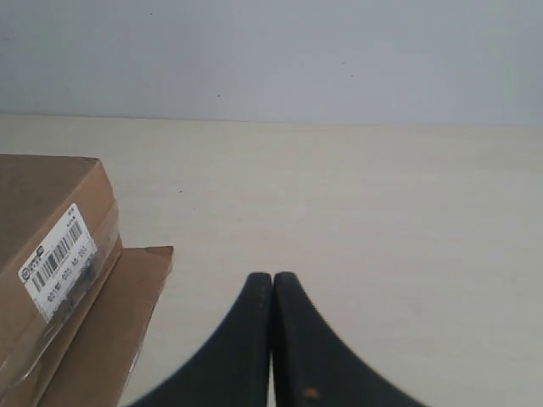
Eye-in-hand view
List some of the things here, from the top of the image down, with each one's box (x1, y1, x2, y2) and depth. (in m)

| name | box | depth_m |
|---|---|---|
| brown cardboard box | [0, 155, 118, 399] | 0.297 |
| brown cardboard box | [0, 237, 122, 407] | 0.269 |
| brown cardboard box | [38, 247, 173, 407] | 0.307 |

